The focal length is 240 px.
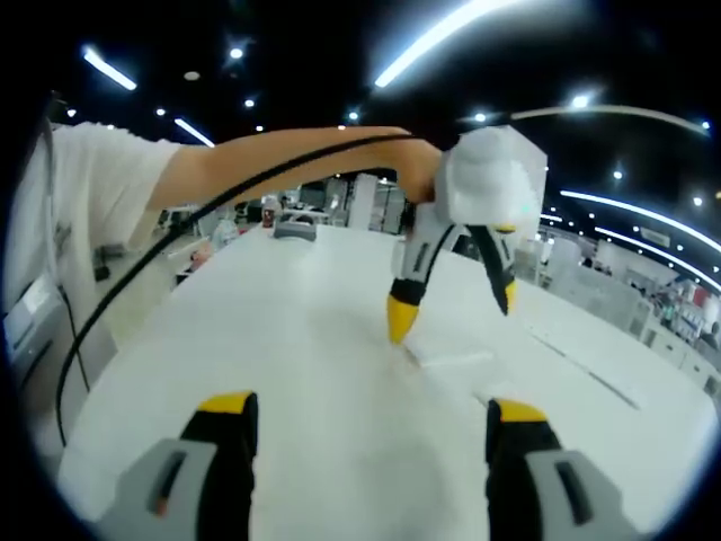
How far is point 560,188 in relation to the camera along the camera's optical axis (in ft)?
10.95

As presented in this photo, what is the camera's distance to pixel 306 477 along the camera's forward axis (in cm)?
9.4

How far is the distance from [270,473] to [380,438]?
0.237ft

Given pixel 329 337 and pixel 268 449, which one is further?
pixel 329 337

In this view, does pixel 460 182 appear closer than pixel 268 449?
No

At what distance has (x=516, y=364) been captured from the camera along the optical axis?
239 mm

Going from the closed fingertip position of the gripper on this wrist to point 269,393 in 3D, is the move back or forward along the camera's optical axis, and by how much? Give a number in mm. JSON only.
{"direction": "forward", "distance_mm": 21}

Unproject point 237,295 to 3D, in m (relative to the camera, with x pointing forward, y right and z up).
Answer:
(0.292, -0.184, -0.010)

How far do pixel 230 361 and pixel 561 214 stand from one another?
20.943 ft

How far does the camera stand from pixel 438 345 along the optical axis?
26.5 centimetres

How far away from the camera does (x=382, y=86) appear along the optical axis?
2.23 meters

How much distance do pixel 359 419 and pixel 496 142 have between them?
0.20m

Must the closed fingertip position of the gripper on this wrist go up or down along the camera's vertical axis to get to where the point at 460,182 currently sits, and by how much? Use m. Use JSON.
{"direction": "up", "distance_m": 0.128}

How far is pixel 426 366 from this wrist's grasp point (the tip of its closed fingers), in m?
0.10

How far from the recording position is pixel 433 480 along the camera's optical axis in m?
0.10

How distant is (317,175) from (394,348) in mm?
194

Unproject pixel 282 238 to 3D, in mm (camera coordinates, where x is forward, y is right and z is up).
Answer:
(832, -330, 188)

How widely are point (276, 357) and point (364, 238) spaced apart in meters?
1.09

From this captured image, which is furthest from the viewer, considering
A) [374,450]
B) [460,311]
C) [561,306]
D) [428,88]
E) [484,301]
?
[428,88]

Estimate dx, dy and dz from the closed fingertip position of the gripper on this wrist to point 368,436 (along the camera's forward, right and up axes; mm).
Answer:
(3, -12, -40)

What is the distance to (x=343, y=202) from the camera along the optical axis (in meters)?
5.37

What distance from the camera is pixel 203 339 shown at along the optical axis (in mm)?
183

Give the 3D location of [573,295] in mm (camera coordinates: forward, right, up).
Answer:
(736, 872, -31)

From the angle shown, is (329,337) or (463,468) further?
(329,337)

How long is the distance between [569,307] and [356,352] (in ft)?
2.74

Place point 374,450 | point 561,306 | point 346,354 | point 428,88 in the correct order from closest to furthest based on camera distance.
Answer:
point 374,450
point 346,354
point 561,306
point 428,88

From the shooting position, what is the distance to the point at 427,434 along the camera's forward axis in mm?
137
